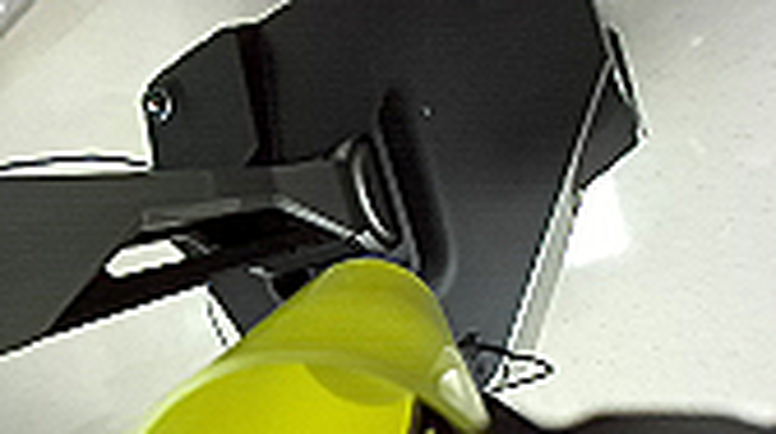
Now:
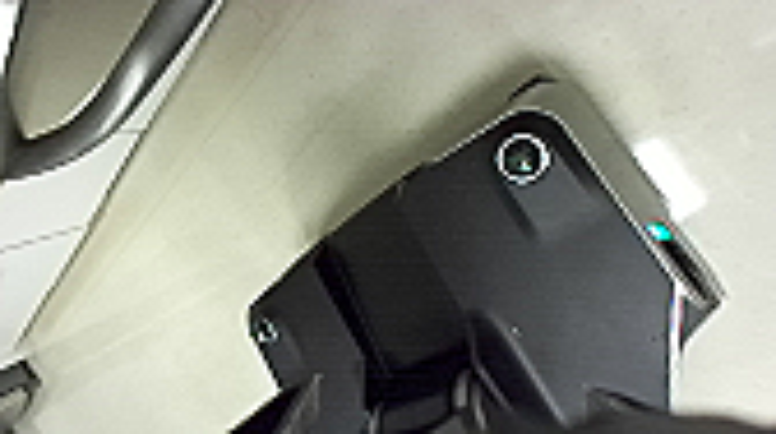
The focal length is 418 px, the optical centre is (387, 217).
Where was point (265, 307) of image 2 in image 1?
[170, 80]
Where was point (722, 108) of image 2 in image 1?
[698, 3]
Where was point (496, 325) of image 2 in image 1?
[408, 107]
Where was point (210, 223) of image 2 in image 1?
[146, 39]
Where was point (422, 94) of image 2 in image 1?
out of view
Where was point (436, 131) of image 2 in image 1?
out of view
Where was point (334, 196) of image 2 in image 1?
hidden
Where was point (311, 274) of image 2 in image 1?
[230, 43]
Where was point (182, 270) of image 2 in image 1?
[101, 89]
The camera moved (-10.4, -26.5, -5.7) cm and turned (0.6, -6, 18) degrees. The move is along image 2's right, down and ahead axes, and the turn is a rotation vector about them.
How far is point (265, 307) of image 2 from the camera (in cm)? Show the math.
In image 1: (170, 80)
Lens distortion: small
Corrected for the turn = (170, 80) rotated by (-0.6, 6, -18) degrees = (194, 155)
Shift in y = 155 - 307 = -152 px
Pixels from centre = 155 - 217 = -62 px
Depth = (focal length · move down - pixels from centre · move ahead) / shift = (418 · (-26.5) - (-62) · (-5.7)) / (-152) = (-11077 - 353.4) / (-152) = -11430.4 / (-152) = 75.2 cm
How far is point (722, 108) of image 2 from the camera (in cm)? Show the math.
In image 1: (698, 3)
Lens distortion: small
Corrected for the turn = (698, 3) rotated by (-0.6, 6, -18) degrees = (678, -107)
Shift in y = -107 - 108 = -215 px
Pixels from centre = -107 - 217 = -324 px
Depth = (focal length · move down - pixels from centre · move ahead) / shift = (418 · (-26.5) - (-324) · (-5.7)) / (-215) = (-11077 - 1846.8) / (-215) = -12923.8 / (-215) = 60.1 cm
